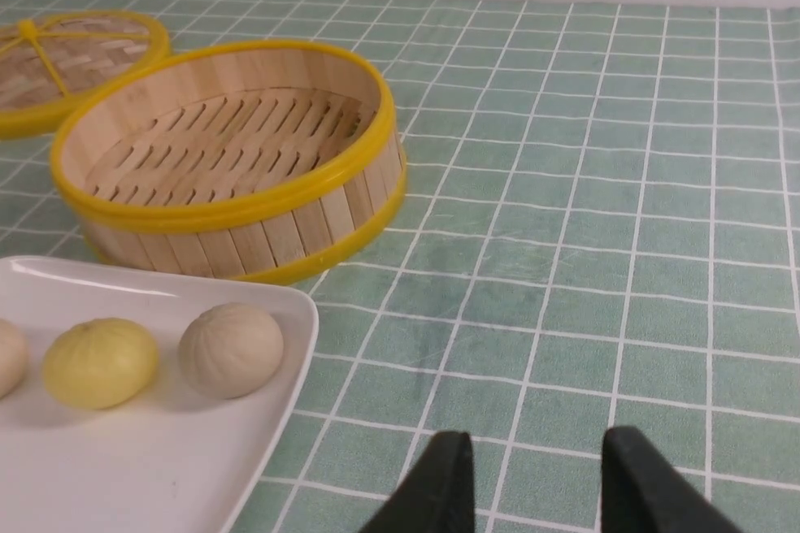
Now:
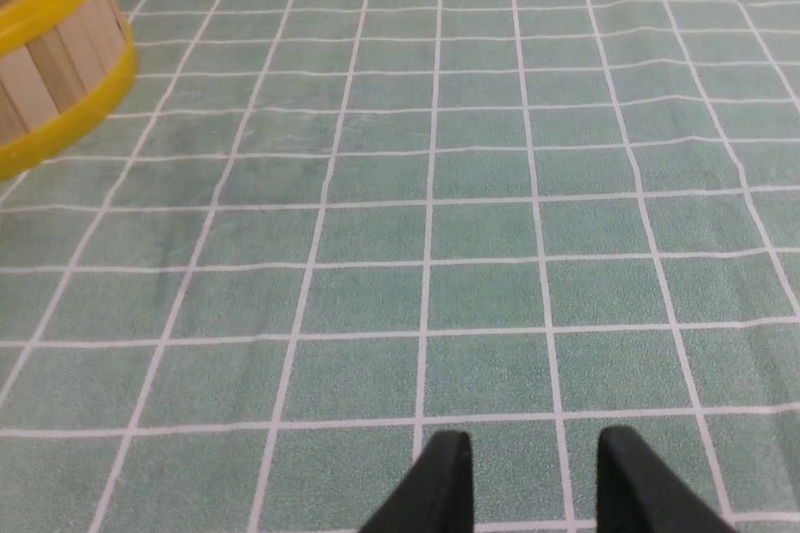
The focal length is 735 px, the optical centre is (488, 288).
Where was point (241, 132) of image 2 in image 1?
[481, 256]
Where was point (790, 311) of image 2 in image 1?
out of view
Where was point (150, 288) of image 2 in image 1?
[411, 384]
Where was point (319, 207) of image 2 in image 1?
[534, 332]
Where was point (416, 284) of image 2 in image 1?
[604, 414]
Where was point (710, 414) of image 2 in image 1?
out of view
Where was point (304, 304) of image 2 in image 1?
[518, 416]
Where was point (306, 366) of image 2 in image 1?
[517, 470]
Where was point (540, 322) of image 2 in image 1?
[701, 466]
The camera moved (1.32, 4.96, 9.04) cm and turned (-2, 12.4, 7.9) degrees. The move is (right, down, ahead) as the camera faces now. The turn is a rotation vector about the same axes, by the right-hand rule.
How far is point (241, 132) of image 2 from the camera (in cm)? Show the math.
In image 1: (481, 256)
Lens distortion: small
With the camera's turn undone = (481, 256) rotated by (2, -12.4, -7.9) degrees = (313, 242)
Shift in y = 242 - 132 = 110 px
Pixels from centre = 242 - 288 = -46 px
Depth = (focal length × move down - pixels from centre × move ahead) / shift = (735 × 4.96 - (-46) × 9.04) / 110 = (3645.6 - (-415.84)) / 110 = 4061.44 / 110 = 36.9 cm
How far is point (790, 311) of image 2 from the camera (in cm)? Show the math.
In image 1: out of view, so can't triangulate
Estimated depth ≈ 27.9 cm
